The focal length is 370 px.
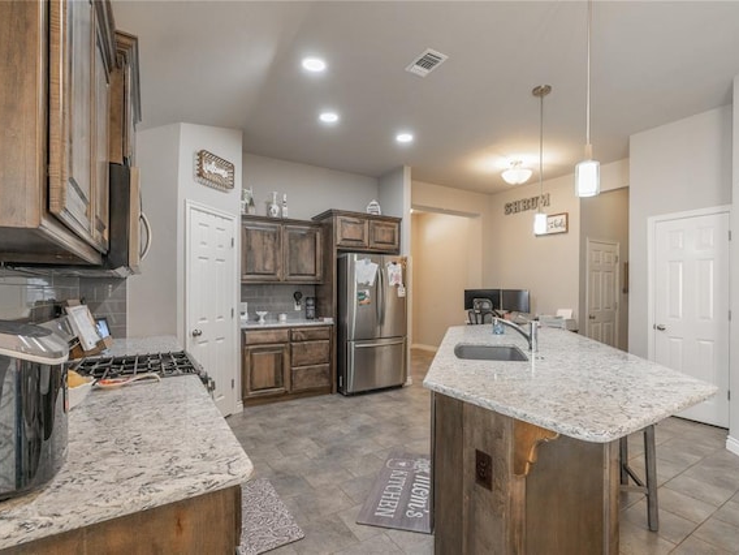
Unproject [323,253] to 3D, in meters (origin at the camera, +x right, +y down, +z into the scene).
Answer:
(-0.58, -0.31, 4.74)

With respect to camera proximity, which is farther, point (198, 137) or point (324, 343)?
point (324, 343)

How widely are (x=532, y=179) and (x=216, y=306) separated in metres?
4.74

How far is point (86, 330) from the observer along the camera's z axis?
2211 millimetres

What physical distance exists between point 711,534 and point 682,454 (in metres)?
1.14

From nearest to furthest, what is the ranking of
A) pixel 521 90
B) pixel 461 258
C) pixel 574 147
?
pixel 521 90
pixel 574 147
pixel 461 258

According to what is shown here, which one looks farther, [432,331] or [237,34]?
[432,331]

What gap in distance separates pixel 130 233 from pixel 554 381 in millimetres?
1778

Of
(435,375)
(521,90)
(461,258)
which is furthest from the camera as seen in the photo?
(461,258)

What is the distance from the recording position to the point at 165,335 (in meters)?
3.21

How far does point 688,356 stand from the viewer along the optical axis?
3548 mm

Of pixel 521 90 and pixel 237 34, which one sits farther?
pixel 521 90

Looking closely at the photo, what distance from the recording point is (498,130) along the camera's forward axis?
3.83 meters

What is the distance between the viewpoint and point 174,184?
10.8 feet

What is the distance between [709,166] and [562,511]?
3.75 metres

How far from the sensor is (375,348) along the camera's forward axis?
15.1ft

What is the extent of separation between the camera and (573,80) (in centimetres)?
289

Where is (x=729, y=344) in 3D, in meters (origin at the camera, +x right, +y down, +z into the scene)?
(3.23, 0.60, 3.21)

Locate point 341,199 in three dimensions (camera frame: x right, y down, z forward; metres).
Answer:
(-0.39, -1.11, 5.32)

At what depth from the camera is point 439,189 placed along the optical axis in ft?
19.4

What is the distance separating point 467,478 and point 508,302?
4498 millimetres

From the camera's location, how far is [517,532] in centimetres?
127

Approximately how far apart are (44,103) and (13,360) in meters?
0.43
